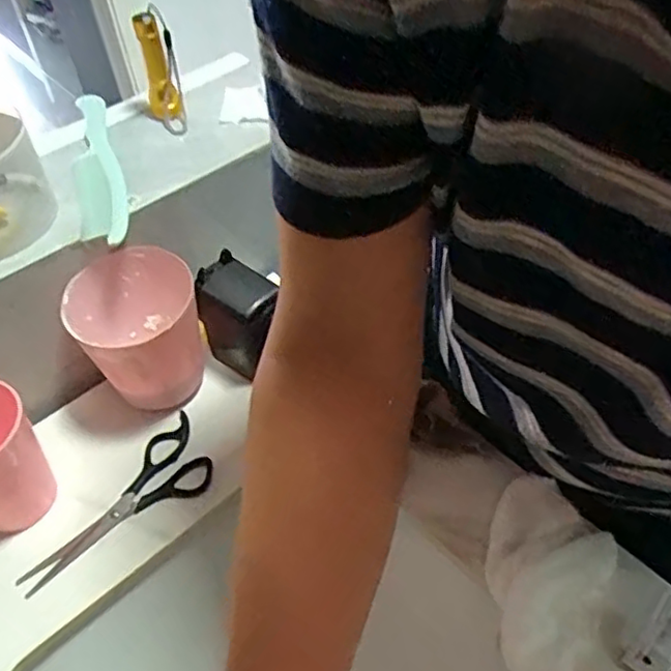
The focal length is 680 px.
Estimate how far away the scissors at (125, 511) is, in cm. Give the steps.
Opposite edges: (17, 586), (190, 422)
Physical span parallel to the image plane ~ 19.6 cm
Apparent span = sqrt((190 - 17)**2 + (586 - 422)**2) = 238 px
Distance = focal length * physical span / apparent span = 680 * 19.6 / 238 = 56.0 cm
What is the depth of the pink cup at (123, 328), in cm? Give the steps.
Opposite edges: (141, 245), (141, 409)
Physical span parallel to the image plane ~ 14.4 cm
Apparent span = 409 - 245 = 164 px
Distance = focal length * physical span / apparent span = 680 * 14.4 / 164 = 59.7 cm
